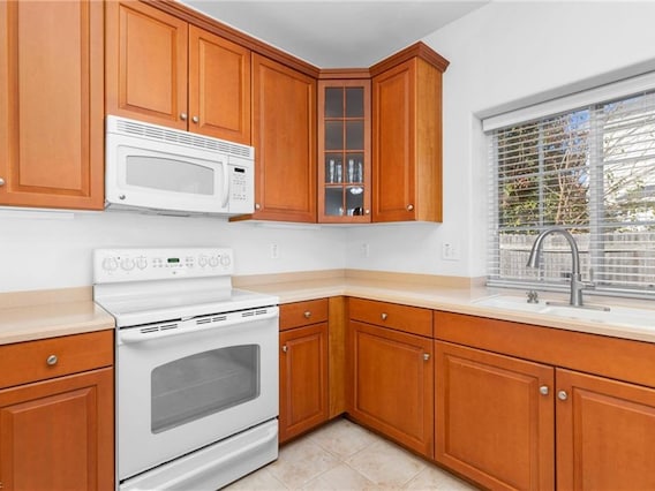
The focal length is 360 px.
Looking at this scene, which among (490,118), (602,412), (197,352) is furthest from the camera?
(490,118)

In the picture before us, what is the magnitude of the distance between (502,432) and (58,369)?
1.74 meters

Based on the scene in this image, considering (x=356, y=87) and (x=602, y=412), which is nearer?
(x=602, y=412)

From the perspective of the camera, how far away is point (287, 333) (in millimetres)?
1943

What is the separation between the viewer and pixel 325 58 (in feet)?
8.52

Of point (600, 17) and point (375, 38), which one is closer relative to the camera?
point (600, 17)

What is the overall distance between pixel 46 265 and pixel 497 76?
2551 millimetres

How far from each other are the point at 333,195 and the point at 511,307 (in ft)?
4.23

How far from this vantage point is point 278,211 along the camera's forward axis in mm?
2229

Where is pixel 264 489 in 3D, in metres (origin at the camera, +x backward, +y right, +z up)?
(-1.67, -0.29, -1.14)

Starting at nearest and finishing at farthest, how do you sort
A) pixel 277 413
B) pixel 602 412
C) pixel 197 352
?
pixel 602 412, pixel 197 352, pixel 277 413

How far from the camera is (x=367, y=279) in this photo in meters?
2.76

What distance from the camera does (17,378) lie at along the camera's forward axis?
3.90ft

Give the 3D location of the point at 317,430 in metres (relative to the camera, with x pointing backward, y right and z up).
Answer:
(-2.17, -0.06, -1.12)

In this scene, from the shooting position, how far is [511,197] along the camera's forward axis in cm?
219

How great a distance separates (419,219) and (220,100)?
131cm

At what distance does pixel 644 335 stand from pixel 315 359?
148cm

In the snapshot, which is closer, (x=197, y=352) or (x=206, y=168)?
(x=197, y=352)

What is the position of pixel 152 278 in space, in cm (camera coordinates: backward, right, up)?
(-188, -91, -17)

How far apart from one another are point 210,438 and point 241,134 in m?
1.56

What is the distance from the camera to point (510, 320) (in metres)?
1.48

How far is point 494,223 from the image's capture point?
7.41 feet

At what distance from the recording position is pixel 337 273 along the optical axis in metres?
2.91
